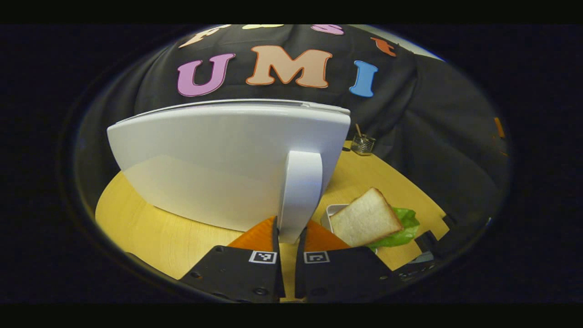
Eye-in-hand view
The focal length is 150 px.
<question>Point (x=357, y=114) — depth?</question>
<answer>26.0 inches</answer>
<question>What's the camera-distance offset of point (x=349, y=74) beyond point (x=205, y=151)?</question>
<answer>16.0 inches</answer>
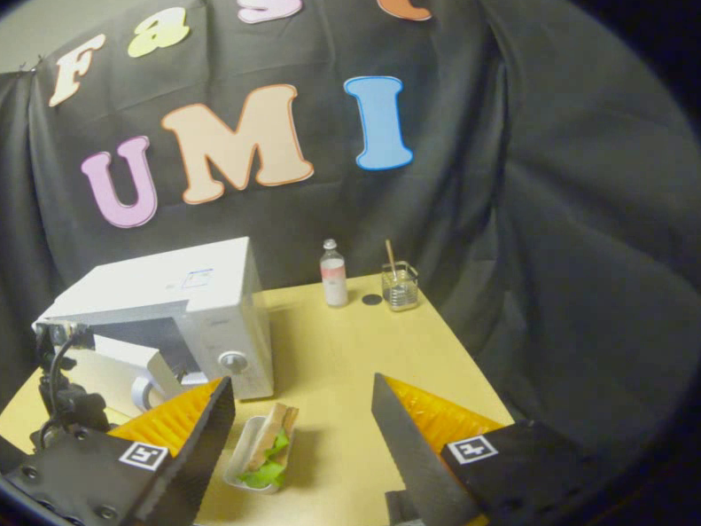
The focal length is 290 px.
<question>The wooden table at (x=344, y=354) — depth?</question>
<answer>22.2 inches</answer>
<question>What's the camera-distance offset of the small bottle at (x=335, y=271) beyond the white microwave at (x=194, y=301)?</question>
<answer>13.9 inches</answer>
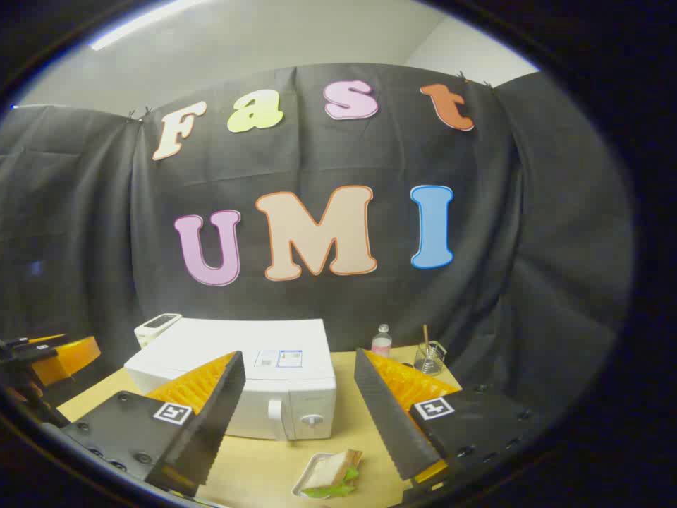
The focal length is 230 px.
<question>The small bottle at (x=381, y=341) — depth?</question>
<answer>24.5 inches</answer>
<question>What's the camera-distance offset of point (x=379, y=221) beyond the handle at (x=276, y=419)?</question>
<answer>16.2 inches</answer>
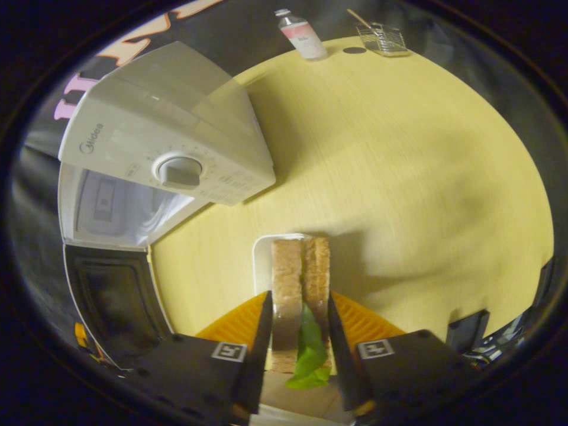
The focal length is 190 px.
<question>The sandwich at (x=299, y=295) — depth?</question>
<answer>4.3 inches</answer>
